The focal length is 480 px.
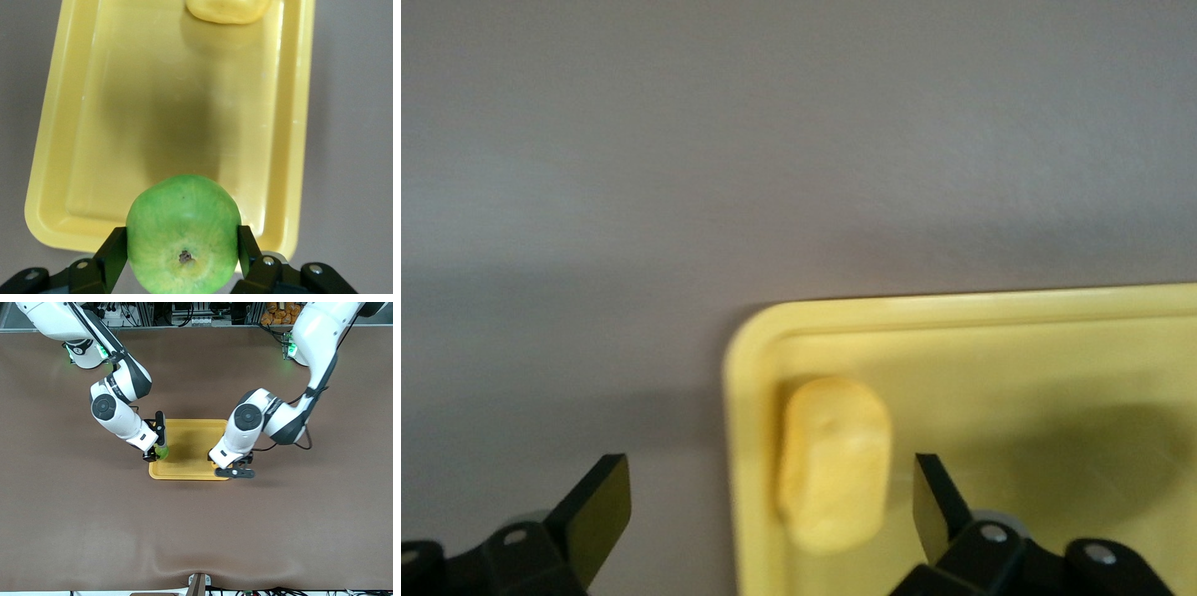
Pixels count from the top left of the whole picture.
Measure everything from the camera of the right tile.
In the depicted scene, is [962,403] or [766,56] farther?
[962,403]

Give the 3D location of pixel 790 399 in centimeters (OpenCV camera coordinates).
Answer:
(-0.8, 5.6, 28.4)

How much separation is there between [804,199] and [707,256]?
0.204 ft

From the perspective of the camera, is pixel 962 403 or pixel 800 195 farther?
pixel 962 403

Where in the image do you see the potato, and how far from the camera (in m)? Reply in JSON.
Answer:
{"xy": [833, 464], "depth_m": 0.247}

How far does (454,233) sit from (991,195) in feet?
0.977

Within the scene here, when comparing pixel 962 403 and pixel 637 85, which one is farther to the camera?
pixel 962 403

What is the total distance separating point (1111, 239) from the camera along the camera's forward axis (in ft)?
0.911

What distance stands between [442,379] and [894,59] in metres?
0.309

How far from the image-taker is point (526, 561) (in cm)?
9.5

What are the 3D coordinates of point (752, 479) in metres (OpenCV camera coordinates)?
(-0.029, 0.102, 0.277)

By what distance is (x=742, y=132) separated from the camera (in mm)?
259

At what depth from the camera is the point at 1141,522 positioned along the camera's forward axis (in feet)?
1.001

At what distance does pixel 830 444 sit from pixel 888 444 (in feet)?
0.122

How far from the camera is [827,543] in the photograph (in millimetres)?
254

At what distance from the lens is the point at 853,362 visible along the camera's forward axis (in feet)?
0.928

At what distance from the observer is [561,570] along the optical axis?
0.086m

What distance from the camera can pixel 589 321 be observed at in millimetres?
271
